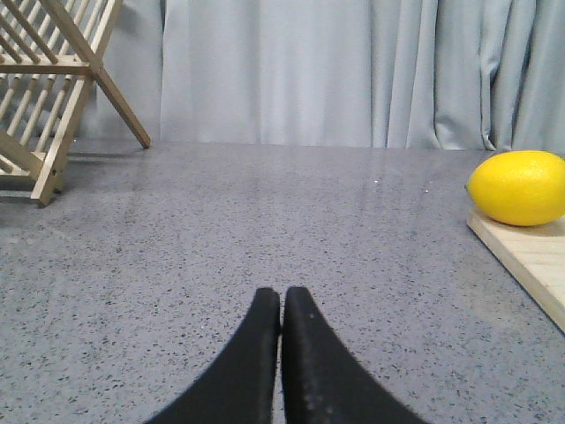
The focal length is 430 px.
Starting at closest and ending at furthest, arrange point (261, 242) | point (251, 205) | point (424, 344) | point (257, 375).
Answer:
point (257, 375) < point (424, 344) < point (261, 242) < point (251, 205)

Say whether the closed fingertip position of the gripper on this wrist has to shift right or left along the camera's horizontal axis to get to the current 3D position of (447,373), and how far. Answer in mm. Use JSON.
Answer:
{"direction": "right", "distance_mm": 92}

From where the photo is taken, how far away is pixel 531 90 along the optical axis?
71.5cm

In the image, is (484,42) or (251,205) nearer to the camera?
(251,205)

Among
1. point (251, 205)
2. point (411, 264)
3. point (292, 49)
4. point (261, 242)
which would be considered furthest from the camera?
point (292, 49)

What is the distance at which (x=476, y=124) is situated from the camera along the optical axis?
0.739 meters

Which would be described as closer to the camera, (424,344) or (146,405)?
(146,405)

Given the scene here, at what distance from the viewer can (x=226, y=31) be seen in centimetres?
72.2

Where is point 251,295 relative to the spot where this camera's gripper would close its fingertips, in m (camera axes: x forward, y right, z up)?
(0.200, -0.023, -0.040)

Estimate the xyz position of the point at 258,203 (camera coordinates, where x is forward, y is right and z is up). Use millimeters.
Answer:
(496, -28, -10)

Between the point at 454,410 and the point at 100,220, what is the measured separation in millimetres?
363

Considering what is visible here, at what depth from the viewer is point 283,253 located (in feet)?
1.245

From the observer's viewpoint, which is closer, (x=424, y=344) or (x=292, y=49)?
(x=424, y=344)

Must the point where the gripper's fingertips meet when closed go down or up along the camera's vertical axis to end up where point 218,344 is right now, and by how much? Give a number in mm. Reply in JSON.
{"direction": "down", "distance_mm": 58}

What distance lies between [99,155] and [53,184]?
8.40 inches

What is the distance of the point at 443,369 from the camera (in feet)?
0.814

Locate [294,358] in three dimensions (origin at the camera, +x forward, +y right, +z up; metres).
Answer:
(0.089, 0.002, -0.033)

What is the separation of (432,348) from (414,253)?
0.420ft

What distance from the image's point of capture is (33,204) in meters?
0.488

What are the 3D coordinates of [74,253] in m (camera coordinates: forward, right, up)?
(0.375, -0.178, -0.051)

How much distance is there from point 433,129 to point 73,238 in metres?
0.596

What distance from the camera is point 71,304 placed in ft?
1.001

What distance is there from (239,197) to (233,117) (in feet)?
0.967

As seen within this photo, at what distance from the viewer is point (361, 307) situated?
30.3 centimetres

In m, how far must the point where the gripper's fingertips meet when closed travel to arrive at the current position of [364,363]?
0.157

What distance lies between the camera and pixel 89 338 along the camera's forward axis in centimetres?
27.0

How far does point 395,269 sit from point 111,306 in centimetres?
21.6
